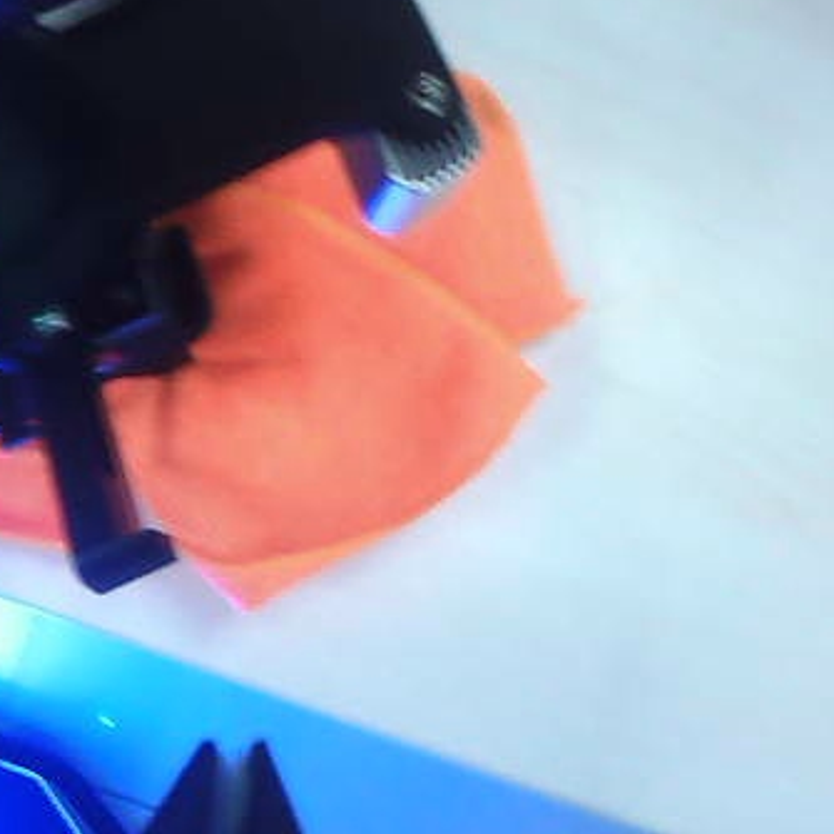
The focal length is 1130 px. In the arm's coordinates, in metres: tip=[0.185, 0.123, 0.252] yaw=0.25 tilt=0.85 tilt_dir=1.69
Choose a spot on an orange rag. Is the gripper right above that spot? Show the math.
Orange rag: at (357, 379)
Spot straight below the gripper: (188, 683)
Error right in the picture ≈ 0.042 m
Error up in the picture ≈ 0.083 m
Picture right, in the arm's axes = (cos(yaw), sin(yaw)) = (cos(0.25), sin(0.25)) = (0.969, 0.247)
Picture up, in the arm's axes = (-sin(yaw), cos(yaw)) = (-0.247, 0.969)
Move = error right · picture right + error up · picture up = 0.042 · (0.969, 0.247) + 0.083 · (-0.247, 0.969) = (0.020, 0.091) m
Goal = tip + move = (0.185, 0.123) + (0.020, 0.091) = (0.205, 0.214) m
Distance to move = √(0.020² + 0.091²) = 0.093 m
Lined up (within 0.02 m)? 0.093 ≥ 0.02, so no
